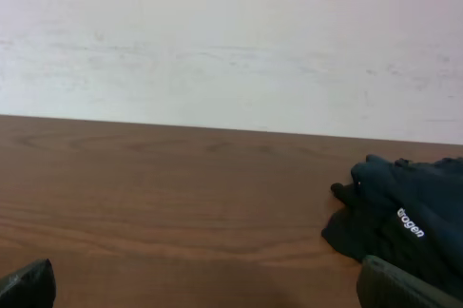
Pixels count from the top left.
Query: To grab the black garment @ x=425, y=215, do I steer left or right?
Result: I'm going with right.
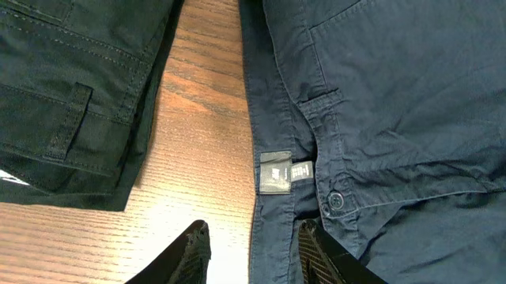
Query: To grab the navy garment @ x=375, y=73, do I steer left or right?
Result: I'm going with right.
